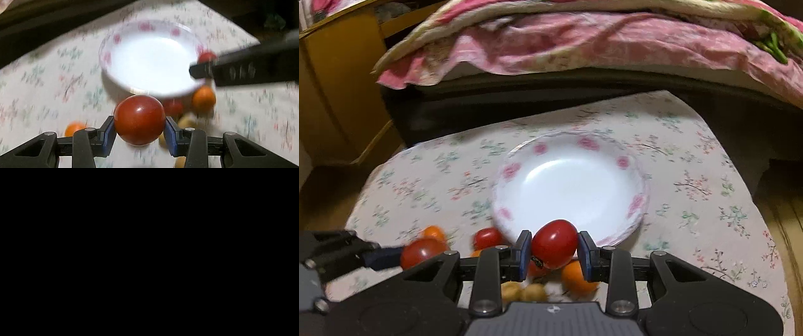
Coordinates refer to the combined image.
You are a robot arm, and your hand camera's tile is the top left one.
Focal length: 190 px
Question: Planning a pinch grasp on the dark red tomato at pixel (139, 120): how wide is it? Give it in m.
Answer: 0.037 m

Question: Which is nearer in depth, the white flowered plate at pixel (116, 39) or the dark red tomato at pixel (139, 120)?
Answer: the dark red tomato

